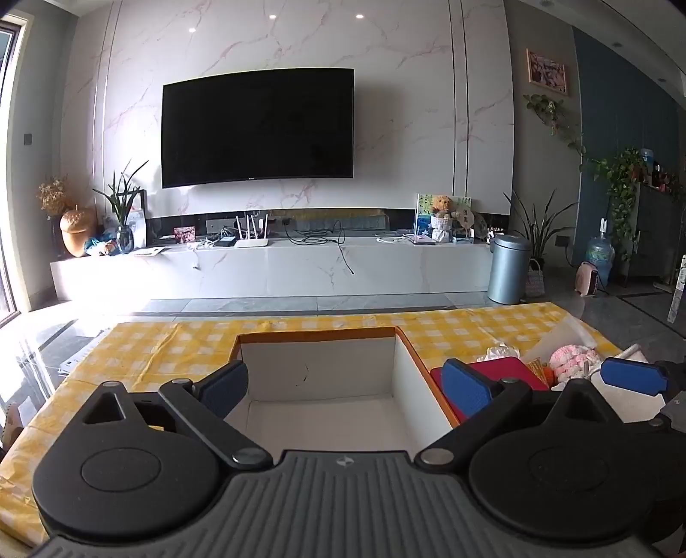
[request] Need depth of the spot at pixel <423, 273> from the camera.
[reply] About 1.92 metres
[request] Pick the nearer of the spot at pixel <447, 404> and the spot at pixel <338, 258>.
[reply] The spot at pixel <447, 404>
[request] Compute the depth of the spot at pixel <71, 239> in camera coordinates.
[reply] About 1.61 metres
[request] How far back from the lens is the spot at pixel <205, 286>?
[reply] About 1.81 metres
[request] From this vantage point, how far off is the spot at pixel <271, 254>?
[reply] About 1.79 metres
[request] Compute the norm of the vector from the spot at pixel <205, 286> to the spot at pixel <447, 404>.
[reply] About 1.80 metres
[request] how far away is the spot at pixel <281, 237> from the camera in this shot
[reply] About 1.95 metres
